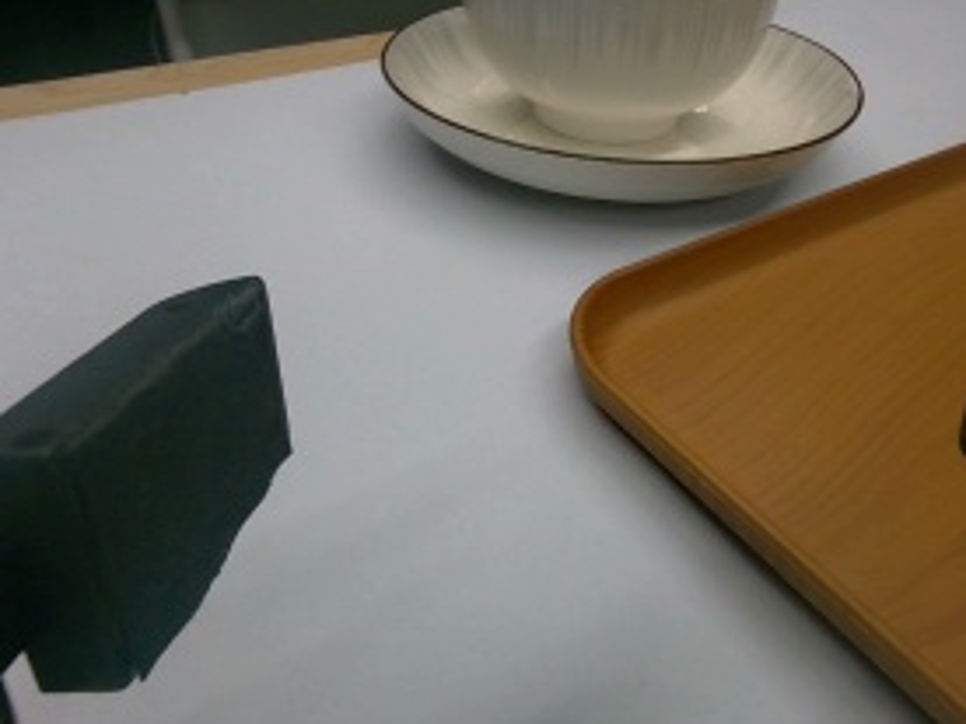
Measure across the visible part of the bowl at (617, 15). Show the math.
Real size ~ 9.7 cm
Edges: (477, 36), (764, 36)
Size in pixels = 764 - 477 = 287 px
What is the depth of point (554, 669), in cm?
13.0
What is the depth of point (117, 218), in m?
0.24
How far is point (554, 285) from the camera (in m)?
0.23
